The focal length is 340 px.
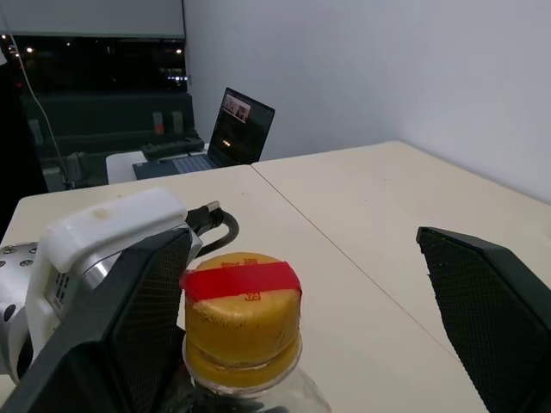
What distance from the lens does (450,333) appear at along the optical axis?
0.276ft

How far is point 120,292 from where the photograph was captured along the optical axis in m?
0.063

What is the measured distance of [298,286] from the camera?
0.080 meters

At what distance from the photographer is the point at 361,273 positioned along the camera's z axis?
387 mm

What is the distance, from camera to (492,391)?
6.9 cm

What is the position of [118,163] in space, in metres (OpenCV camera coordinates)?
(-0.404, -0.111, 0.913)

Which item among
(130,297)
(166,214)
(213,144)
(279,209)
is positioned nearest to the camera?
(130,297)

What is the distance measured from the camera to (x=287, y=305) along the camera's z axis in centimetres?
7.3

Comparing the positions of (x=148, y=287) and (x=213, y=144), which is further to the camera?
(x=213, y=144)

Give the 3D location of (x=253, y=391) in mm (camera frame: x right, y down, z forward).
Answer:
(-3, 41, 74)

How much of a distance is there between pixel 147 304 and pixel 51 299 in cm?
6.2

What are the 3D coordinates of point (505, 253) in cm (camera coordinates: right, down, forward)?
(5.2, 1.1, 7.4)

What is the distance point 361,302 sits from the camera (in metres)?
0.345

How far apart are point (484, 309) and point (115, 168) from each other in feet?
3.109

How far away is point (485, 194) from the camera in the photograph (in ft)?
1.874

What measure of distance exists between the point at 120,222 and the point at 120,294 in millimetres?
46

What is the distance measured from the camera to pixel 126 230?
10.3 cm

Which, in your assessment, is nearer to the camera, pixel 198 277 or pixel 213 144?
pixel 198 277

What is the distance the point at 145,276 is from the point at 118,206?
46 millimetres

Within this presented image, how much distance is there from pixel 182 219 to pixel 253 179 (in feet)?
1.591

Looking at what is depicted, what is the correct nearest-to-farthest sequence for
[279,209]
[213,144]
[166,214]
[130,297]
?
[130,297] < [166,214] < [279,209] < [213,144]

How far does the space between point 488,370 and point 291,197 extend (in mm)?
477

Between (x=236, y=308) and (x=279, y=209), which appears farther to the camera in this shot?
(x=279, y=209)
